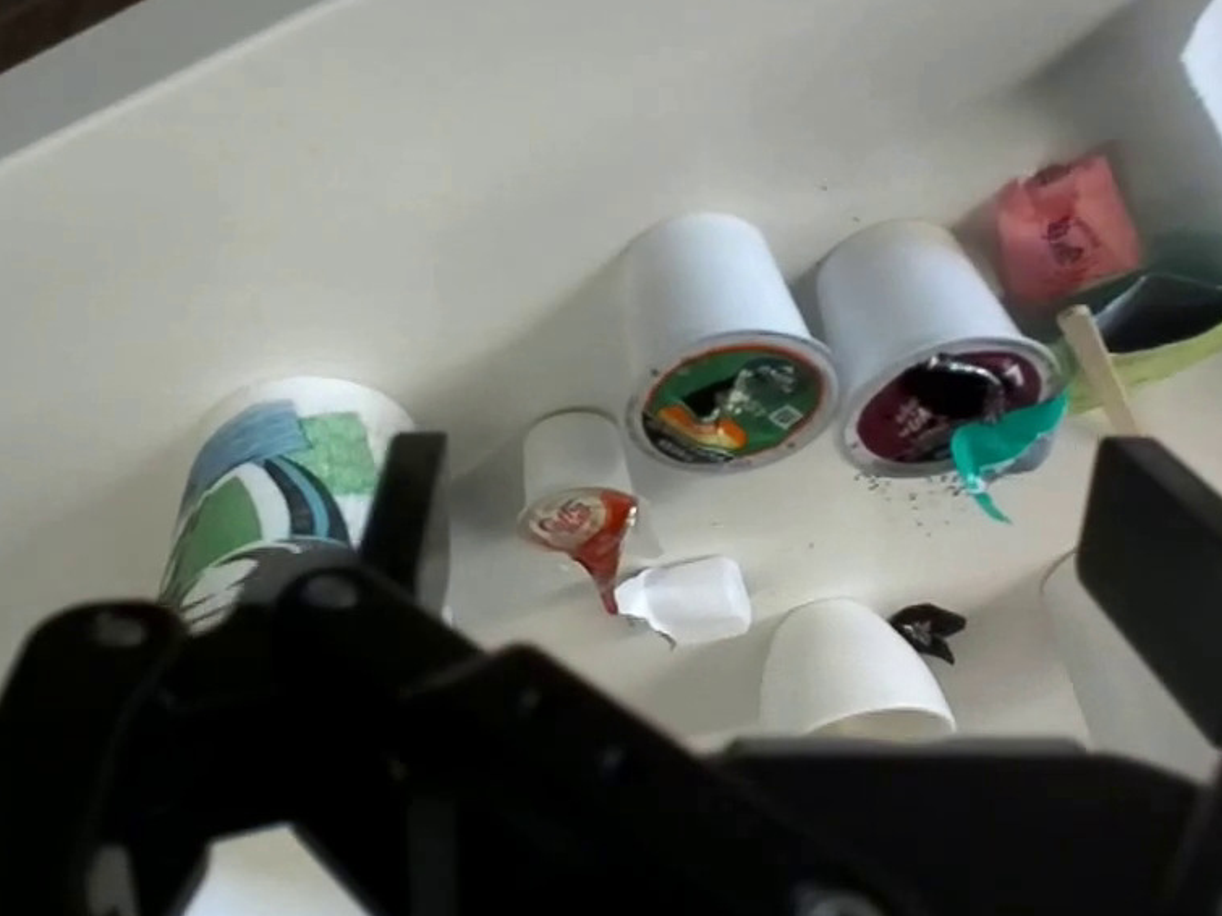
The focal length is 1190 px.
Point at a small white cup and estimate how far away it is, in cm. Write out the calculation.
Position in the image: (848, 685)
Opposite edges: (764, 663), (930, 674)
Apparent size = sqrt((930 - 764)^2 + (674 - 663)^2) = 166 px
True size ≈ 5.6 cm
Distance = focal length * true size / apparent size = 1190 * 5.6 / 166 = 40.1 cm
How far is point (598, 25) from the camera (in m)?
0.233
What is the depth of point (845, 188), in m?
0.272
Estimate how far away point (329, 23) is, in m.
0.228
